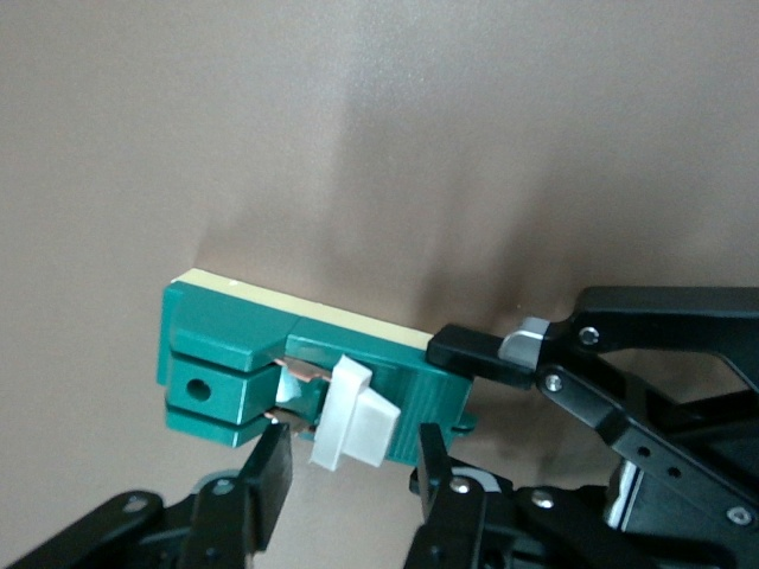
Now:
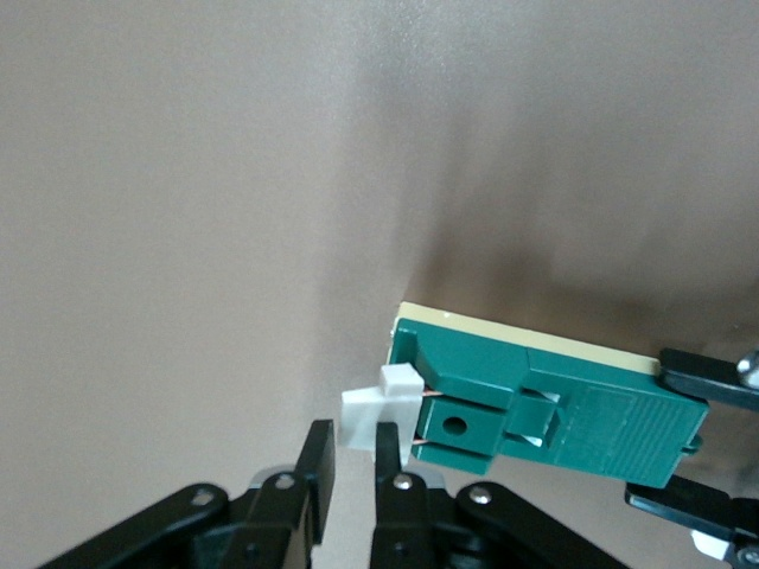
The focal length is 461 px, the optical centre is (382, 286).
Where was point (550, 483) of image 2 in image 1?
[359, 473]
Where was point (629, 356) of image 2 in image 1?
[412, 332]
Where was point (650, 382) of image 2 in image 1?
[421, 356]
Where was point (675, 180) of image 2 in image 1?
[448, 150]
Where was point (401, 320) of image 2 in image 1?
[176, 282]
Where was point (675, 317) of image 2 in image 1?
[462, 294]
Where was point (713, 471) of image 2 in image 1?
[516, 462]
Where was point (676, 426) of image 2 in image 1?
[442, 402]
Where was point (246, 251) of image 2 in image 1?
[35, 209]
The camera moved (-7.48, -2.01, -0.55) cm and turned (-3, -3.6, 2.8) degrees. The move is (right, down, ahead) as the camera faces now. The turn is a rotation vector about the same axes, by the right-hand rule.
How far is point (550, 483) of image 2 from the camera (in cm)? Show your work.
Match in image 1: (359, 473)
Lens distortion: small
Corrected for the turn = (359, 473) rotated by (3, 3.6, -2.8) degrees = (397, 446)
Shift in x = 397 − 550 = -153 px
Pixels from centre = 397 − 382 = 15 px
Depth = (focal length × move right − pixels from centre × move ahead) / shift = (461 × (-7.48) − 15 × (-0.55)) / (-153) = (-3448.28 − (-8.25)) / (-153) = -3440.03 / (-153) = 22.5 cm
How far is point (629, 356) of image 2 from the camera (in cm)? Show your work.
Match in image 1: (412, 332)
Lens distortion: small
Corrected for the turn = (412, 332) rotated by (3, 3.6, -2.8) degrees = (443, 306)
Shift in x = 443 − 629 = -186 px
Pixels from centre = 443 − 382 = 61 px
Depth = (focal length × move right − pixels from centre × move ahead) / shift = (461 × (-7.48) − 61 × (-0.55)) / (-186) = (-3448.28 − (-33.55)) / (-186) = -3414.73 / (-186) = 18.4 cm
